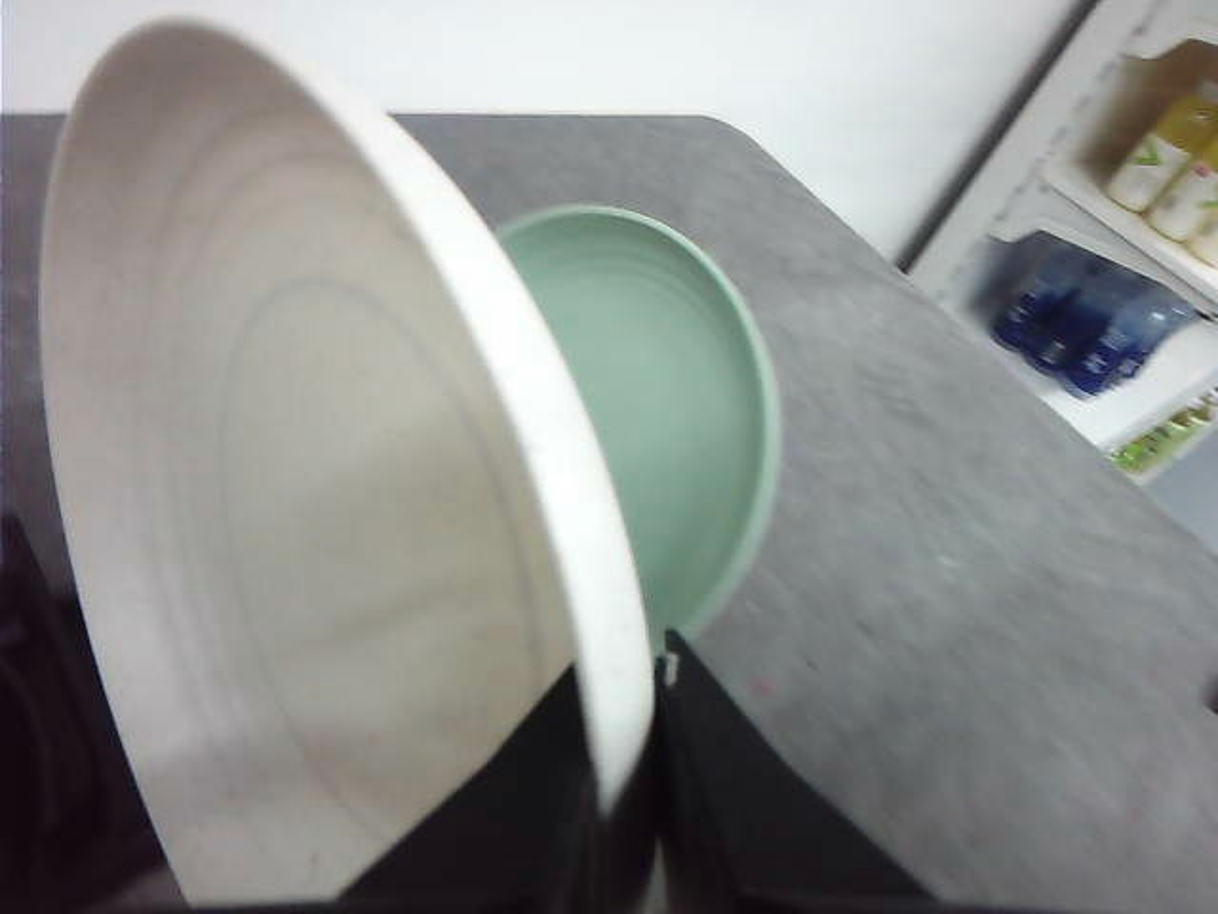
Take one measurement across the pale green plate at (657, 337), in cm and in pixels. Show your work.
Physical span: about 16.5 cm
Opposite edges: (600, 205), (740, 578)
Span in the image = sqrt((740 - 600)^2 + (578 - 205)^2) = 398 px
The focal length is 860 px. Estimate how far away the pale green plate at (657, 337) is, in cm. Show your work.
Depth = focal length * physical span / span in the image = 860 * 16.5 / 398 = 35.7 cm
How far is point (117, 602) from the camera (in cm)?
22.2
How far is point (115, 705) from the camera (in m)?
0.22
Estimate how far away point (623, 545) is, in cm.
9.0
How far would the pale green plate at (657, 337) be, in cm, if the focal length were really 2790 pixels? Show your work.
Depth = focal length * physical span / span in the image = 2790 * 16.5 / 398 = 115.7 cm
